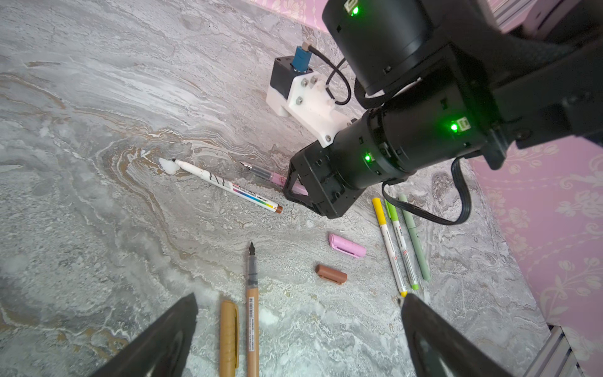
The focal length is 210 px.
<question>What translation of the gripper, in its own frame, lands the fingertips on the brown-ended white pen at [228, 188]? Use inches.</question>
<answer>Left: 3.2in, down: 1.1in, forward: 6.4in</answer>
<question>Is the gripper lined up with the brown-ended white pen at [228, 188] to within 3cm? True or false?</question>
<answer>False</answer>
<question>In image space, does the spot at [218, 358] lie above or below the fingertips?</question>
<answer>Below</answer>
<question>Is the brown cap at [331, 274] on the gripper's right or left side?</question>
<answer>Right</answer>
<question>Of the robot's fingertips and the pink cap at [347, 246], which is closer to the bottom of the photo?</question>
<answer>The robot's fingertips</answer>
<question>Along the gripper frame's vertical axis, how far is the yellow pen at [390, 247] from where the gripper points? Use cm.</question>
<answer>Down: 14.1cm</answer>
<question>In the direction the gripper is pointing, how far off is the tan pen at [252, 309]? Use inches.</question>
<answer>2.9in</answer>
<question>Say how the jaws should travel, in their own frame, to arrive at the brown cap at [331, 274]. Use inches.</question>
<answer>Right: 1.6in, down: 4.9in, forward: 5.0in</answer>
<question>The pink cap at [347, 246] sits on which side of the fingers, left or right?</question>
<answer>Right</answer>
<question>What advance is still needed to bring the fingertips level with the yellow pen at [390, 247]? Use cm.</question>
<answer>19.0cm</answer>
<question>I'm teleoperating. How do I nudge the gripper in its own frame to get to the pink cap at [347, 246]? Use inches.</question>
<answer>Right: 2.7in, down: 4.4in, forward: 6.3in</answer>
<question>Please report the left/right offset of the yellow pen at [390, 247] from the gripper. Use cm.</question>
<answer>Right: 14.4cm</answer>
